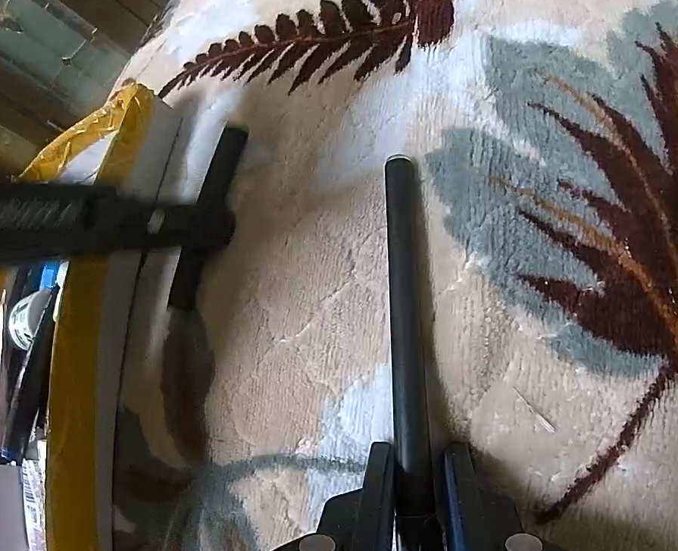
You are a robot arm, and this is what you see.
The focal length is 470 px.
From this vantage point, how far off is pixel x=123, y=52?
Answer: 133 centimeters
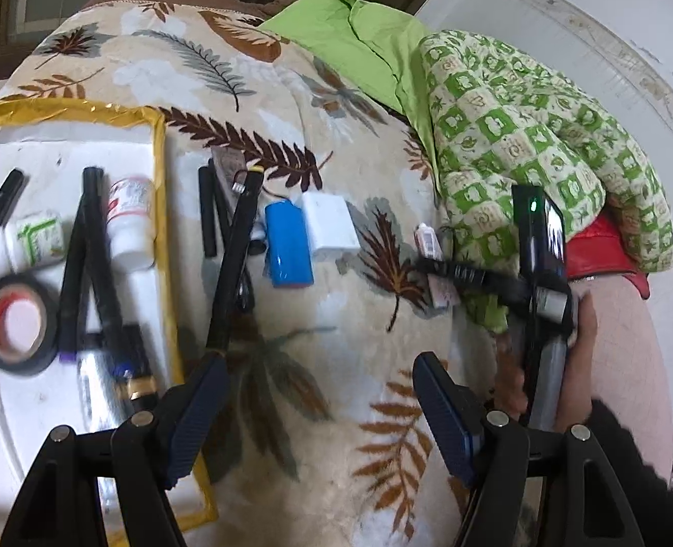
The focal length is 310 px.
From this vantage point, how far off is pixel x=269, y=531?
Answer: 15 centimeters
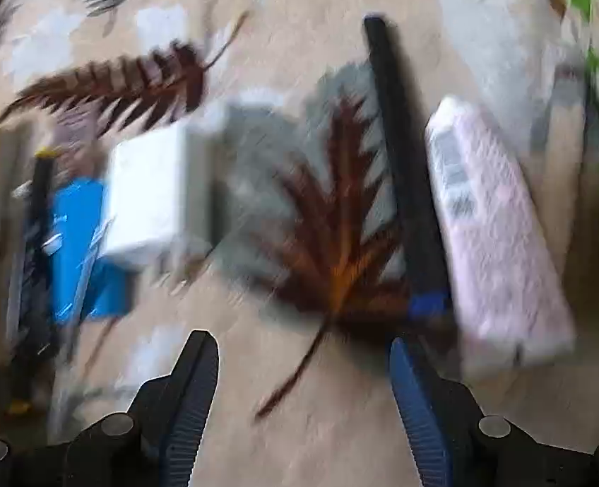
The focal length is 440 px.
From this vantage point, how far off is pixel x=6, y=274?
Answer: 23 centimeters
